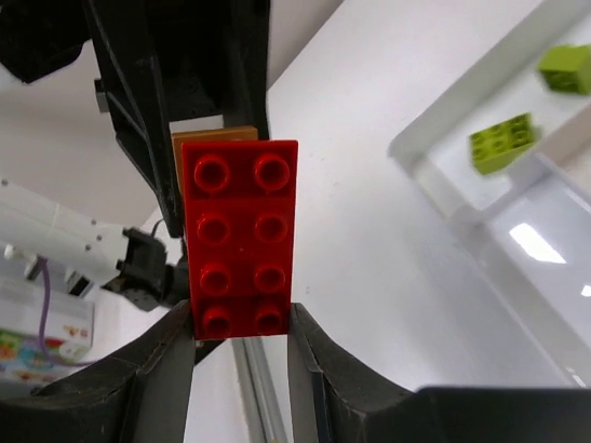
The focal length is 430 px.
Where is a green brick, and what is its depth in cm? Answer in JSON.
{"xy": [566, 65], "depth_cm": 30.9}
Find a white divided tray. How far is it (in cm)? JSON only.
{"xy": [504, 86], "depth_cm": 37.5}
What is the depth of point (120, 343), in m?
0.78
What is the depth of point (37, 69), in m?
0.26
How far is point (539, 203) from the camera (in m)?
0.32
